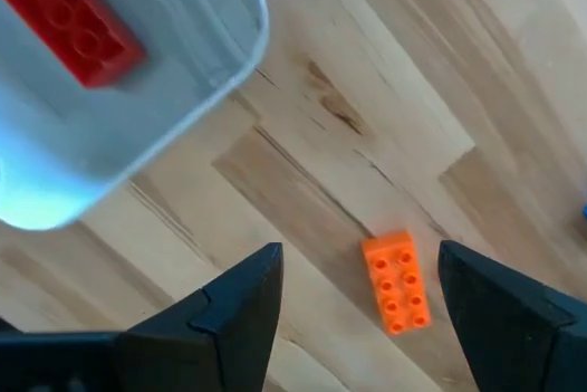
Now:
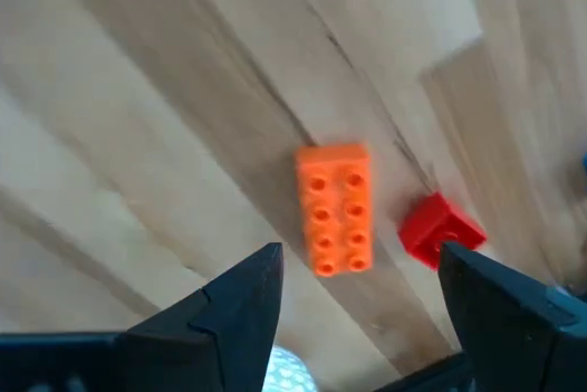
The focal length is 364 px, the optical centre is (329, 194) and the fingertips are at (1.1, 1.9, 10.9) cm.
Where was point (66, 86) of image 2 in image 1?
[209, 220]
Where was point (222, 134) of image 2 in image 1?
[309, 238]
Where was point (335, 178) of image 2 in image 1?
[391, 258]
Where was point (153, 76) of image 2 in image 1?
[259, 205]
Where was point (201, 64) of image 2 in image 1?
[290, 194]
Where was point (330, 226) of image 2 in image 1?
[394, 293]
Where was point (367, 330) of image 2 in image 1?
[441, 383]
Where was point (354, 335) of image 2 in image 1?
[429, 389]
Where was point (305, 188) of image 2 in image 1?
[372, 269]
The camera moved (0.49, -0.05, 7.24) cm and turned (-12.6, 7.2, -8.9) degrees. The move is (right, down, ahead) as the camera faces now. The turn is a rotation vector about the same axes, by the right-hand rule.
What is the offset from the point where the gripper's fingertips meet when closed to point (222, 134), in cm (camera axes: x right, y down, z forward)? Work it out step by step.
Same point in image 1: (309, 238)
Lens distortion: small
With the camera's turn undone = (309, 238) rotated by (12.6, -7.2, 8.9) degrees = (262, 151)
Disparity in x = 262 - 222 = 40 px
Pixels from centre = 262 - 329 = -67 px
Depth = (focal length * move right - pixels from centre * move ahead) / disparity = (364 * 0.49 - (-67) * 7.24) / 40 = (178.36 - (-485.08)) / 40 = 663.44 / 40 = 16.6 cm
Right of the camera = (x - centre x) * depth / focal length = (222 - 329) * 16.6 / 364 = -4.9 cm
Down from the camera = (y - centre y) * depth / focal length = (134 - 194) * 16.6 / 364 = -2.7 cm
From the fingertips = (right, down, depth) - fingertips = (-4.9, -2.7, 16.6) - (1.1, 1.9, 10.9) = (-6.0, -4.6, 5.7) cm
Between the fingers? no
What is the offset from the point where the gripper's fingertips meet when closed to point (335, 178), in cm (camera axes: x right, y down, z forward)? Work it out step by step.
Same point in image 1: (391, 258)
Lens distortion: small
With the camera's turn undone = (391, 258) rotated by (12.6, -7.2, 8.9) degrees = (340, 182)
Disparity in x = 340 - 335 = 5 px, too small to triangulate
Estimated depth ~ 16.1 cm
Right of the camera = (x - centre x) * depth / focal length = (335 - 329) * 16.1 / 364 = 0.3 cm
Down from the camera = (y - centre y) * depth / focal length = (178 - 194) * 16.1 / 364 = -0.7 cm
From the fingertips = (right, down, depth) - fingertips = (0.3, -0.7, 16.1) - (1.1, 1.9, 10.9) = (-0.8, -2.6, 5.2) cm
Between the fingers? no
